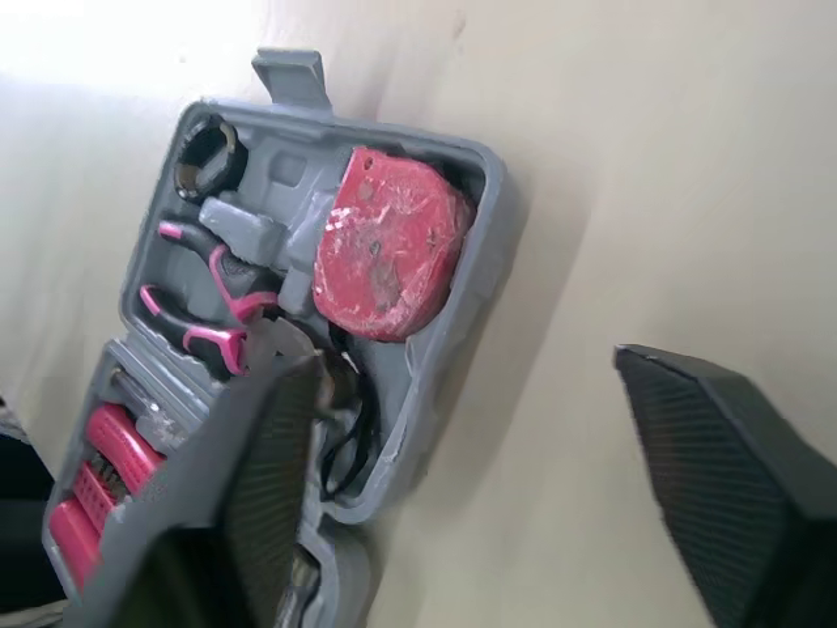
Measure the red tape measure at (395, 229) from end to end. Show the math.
Actual size ≈ 5.7 cm
Opposite edges: (360, 335), (419, 161)
Size in the image = √((419 − 360)² + (335 − 161)²) = 184 px
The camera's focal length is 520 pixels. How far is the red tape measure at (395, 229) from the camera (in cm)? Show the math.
Depth = focal length × actual size / size in the image = 520 × 5.7 / 184 = 16.1 cm
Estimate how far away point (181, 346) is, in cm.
24.0
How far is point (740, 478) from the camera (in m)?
0.065
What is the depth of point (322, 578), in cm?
16.7
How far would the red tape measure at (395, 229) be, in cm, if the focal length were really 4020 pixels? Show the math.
Depth = focal length × actual size / size in the image = 4020 × 5.7 / 184 = 124.5 cm
